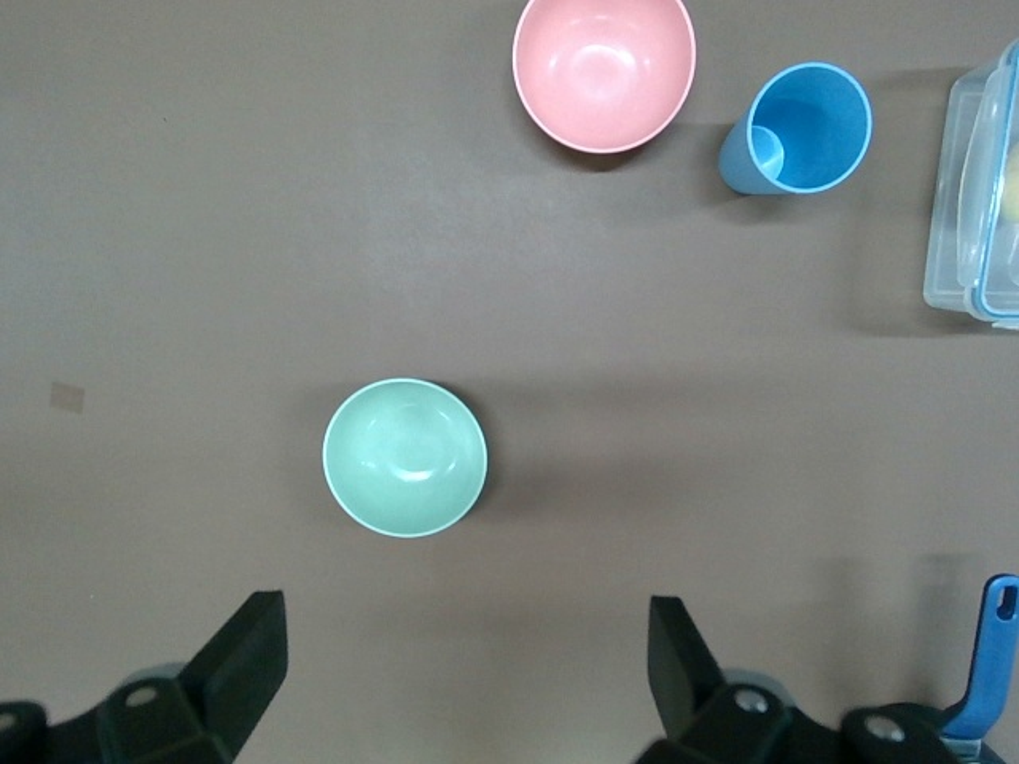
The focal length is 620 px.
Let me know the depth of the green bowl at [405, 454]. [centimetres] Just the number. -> 55.2
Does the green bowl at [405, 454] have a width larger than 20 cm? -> No
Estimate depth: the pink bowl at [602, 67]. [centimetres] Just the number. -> 49.3
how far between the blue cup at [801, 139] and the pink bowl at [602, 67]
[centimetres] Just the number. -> 16.7
